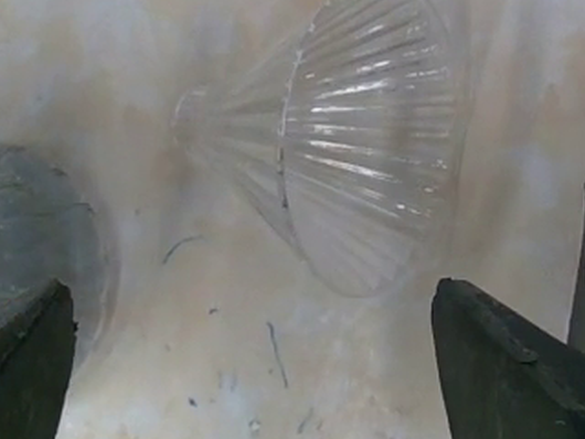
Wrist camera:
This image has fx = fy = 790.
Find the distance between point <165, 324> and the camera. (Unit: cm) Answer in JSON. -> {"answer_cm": 30.5}
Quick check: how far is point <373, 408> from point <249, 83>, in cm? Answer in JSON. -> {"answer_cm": 12.7}
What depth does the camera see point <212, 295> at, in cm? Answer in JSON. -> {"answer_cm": 30.0}
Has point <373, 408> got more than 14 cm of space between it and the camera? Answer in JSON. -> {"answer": true}
